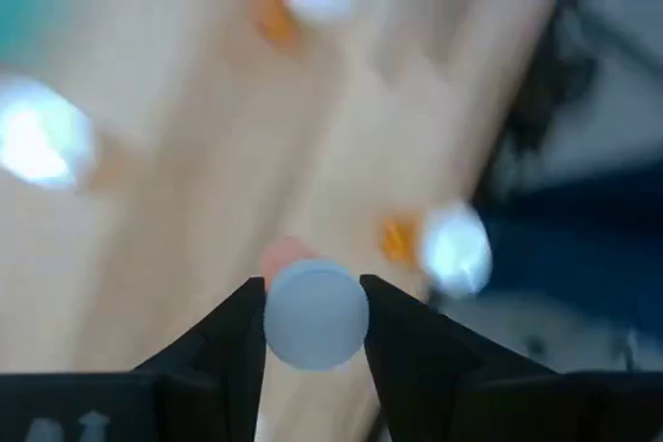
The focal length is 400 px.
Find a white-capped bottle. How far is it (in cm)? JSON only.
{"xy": [316, 312], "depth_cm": 9.1}
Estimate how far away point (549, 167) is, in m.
0.31
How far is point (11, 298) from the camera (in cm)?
25.2
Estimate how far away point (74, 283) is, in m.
0.26
